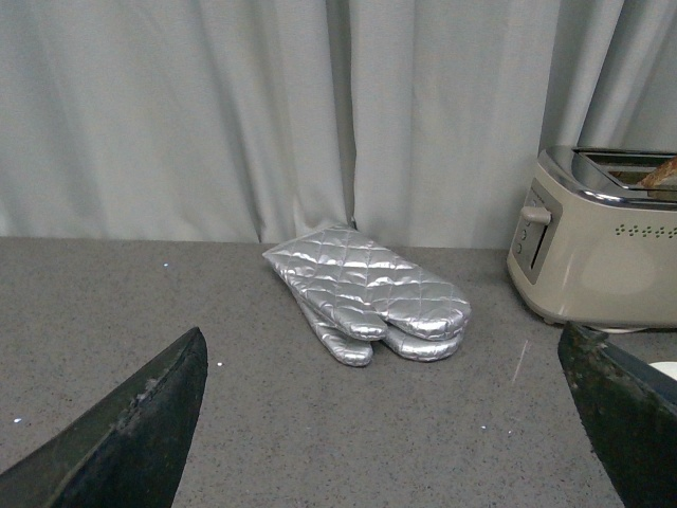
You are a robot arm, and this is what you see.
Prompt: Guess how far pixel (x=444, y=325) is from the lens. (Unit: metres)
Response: 0.466

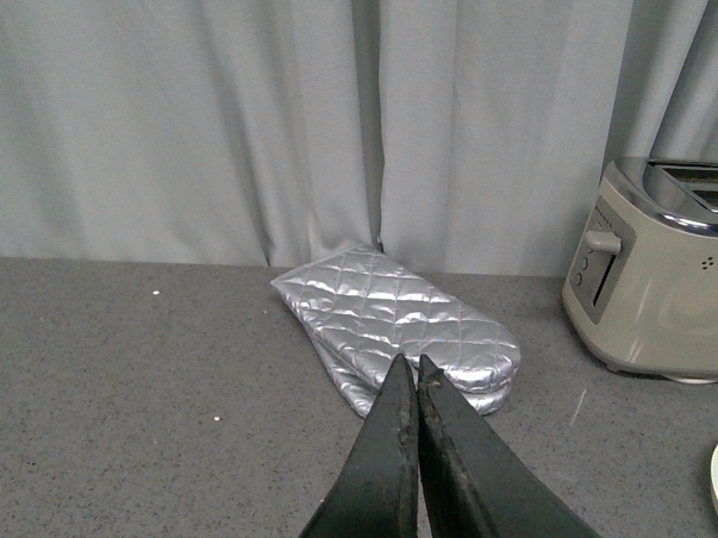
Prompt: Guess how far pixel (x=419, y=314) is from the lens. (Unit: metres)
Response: 0.516

